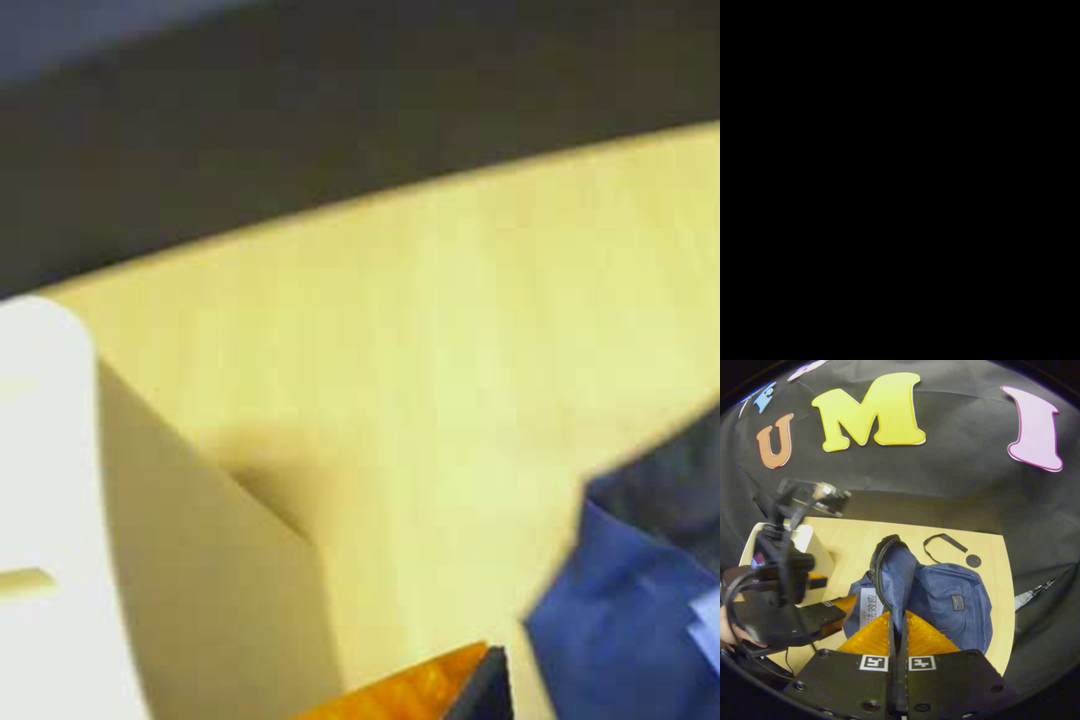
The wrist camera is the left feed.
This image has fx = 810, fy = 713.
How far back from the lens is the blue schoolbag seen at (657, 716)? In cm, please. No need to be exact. around 24 cm
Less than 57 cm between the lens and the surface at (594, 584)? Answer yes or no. yes
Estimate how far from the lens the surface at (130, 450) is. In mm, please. around 234 mm
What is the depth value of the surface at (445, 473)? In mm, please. around 360 mm
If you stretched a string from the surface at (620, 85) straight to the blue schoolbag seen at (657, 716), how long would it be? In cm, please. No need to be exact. around 37 cm
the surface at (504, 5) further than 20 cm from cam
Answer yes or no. yes
